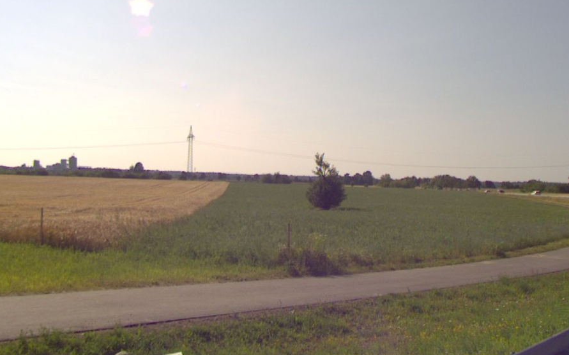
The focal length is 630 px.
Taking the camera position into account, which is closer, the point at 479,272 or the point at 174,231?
the point at 479,272

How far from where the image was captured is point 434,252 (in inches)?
914

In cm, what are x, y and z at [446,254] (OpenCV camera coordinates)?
(597, 275, 2366)

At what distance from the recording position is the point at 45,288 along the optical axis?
37.1 feet

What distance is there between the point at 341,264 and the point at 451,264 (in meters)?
6.00

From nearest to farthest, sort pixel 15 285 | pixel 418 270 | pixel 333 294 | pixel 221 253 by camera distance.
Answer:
1. pixel 15 285
2. pixel 333 294
3. pixel 221 253
4. pixel 418 270

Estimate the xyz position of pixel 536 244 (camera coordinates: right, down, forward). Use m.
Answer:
(13.13, 3.39, 33.71)

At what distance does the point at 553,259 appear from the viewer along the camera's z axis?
84.2 ft

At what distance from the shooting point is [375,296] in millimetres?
12336

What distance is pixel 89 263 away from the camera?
49.2 ft

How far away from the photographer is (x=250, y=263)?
17.2 metres

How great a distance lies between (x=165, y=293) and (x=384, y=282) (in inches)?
232

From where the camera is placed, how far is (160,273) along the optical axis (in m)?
14.0

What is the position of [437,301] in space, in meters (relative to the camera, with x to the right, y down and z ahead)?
(3.00, 2.34, 12.56)

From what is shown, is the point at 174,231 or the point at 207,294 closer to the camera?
the point at 207,294

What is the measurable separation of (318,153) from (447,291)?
63.6 metres

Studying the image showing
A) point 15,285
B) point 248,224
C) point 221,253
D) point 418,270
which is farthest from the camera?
point 248,224

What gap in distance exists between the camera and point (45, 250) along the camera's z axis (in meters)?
17.8

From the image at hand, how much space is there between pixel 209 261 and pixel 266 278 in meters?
2.71

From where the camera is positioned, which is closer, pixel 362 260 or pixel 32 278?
pixel 32 278

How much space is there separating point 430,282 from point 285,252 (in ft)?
13.1

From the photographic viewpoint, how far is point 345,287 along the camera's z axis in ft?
45.2

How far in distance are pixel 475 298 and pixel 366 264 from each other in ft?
19.1
